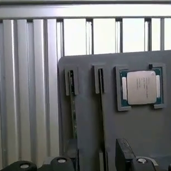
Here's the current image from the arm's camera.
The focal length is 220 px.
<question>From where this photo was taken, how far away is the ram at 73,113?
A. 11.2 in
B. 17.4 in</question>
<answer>A</answer>
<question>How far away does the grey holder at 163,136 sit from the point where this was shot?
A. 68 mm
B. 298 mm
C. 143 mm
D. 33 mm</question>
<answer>B</answer>
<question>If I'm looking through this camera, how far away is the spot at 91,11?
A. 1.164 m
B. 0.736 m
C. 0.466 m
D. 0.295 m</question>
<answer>D</answer>
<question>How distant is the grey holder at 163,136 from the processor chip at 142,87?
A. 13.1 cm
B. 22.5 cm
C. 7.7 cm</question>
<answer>C</answer>
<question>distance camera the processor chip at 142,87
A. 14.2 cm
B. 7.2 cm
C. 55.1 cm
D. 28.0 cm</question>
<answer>D</answer>
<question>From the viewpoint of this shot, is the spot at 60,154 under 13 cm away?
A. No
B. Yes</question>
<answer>A</answer>
